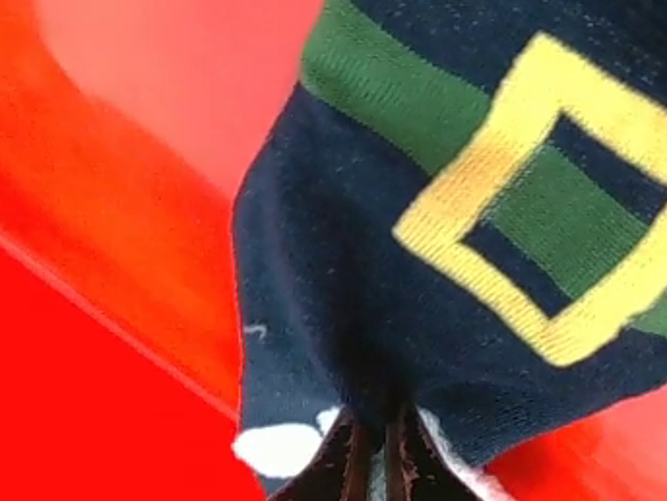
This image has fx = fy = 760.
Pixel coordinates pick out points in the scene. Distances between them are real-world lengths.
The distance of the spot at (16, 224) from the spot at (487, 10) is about 185 millimeters.
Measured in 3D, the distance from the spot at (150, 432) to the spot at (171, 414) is 8 millimeters.
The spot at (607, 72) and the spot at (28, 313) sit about 198 millimeters from each other.
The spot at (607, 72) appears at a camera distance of 94 millimeters.
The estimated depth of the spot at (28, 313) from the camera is 239 millimeters.
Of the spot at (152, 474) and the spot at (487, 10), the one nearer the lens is the spot at (487, 10).
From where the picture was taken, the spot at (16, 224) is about 240 millimeters away.
